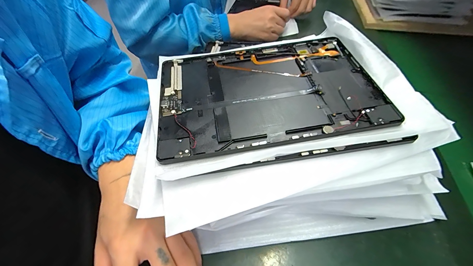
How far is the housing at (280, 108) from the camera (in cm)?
25.1
